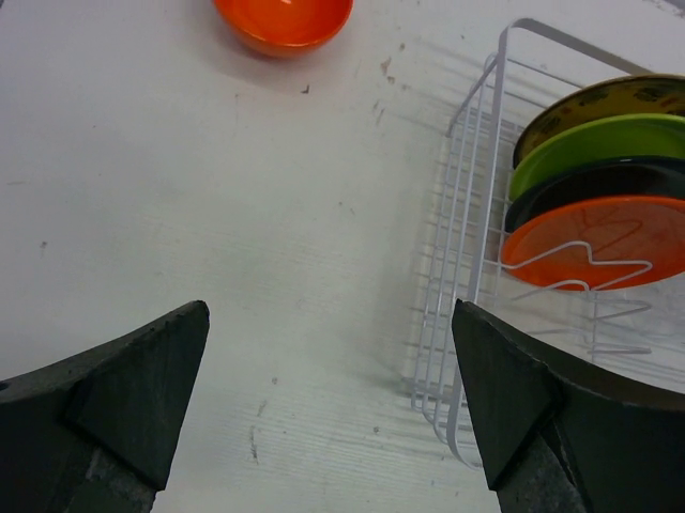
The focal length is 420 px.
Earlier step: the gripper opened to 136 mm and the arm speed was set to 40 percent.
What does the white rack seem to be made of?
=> Coated metal wire
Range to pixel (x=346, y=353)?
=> From where the picture was taken, pixel (x=346, y=353) is about 34.2 cm away.
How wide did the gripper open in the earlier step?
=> 136 mm
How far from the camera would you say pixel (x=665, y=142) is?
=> The photo places pixel (x=665, y=142) at a depth of 28.5 cm.
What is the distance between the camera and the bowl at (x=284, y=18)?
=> The distance from the camera to the bowl at (x=284, y=18) is 34.9 cm.
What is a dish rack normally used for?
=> Holding dishes while they dry
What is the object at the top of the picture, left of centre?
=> It is an orange bowl.
